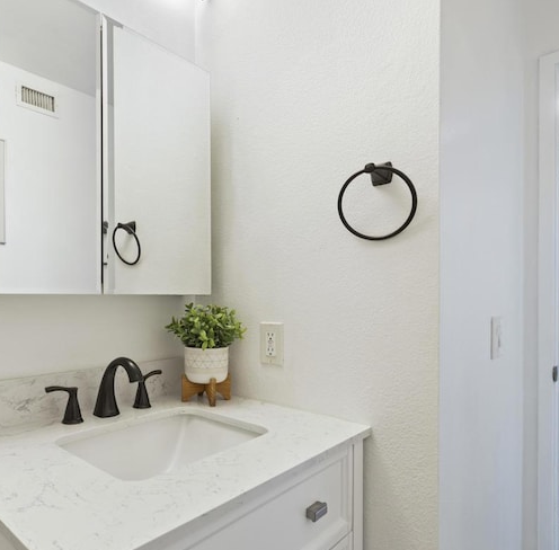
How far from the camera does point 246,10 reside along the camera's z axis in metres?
1.44

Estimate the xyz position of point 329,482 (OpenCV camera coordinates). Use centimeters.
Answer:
(11, 47, 97)

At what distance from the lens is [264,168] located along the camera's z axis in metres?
1.36

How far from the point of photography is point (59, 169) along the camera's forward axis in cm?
118

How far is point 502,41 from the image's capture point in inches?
57.4

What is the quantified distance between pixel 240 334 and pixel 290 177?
19.2 inches

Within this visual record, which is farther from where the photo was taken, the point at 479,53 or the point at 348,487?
the point at 479,53

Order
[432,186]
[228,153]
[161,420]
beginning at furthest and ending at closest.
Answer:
[228,153], [161,420], [432,186]

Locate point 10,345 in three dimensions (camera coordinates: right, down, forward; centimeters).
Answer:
(-67, 18, 112)

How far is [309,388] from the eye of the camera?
47.8 inches

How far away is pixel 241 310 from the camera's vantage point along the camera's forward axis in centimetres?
140

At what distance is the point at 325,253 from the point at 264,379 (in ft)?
1.42

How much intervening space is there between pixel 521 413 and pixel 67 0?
1989 millimetres

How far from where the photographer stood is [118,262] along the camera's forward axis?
1.26 metres

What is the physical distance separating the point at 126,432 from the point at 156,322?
1.36 feet

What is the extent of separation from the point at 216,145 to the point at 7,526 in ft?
3.95

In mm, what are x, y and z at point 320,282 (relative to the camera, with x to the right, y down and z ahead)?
(113, 21, 1205)

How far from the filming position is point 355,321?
1.12 metres

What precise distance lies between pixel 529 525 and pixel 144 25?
89.3 inches

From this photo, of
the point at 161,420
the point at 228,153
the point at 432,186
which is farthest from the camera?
the point at 228,153

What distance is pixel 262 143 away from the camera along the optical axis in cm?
137

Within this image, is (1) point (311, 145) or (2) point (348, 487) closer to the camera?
(2) point (348, 487)
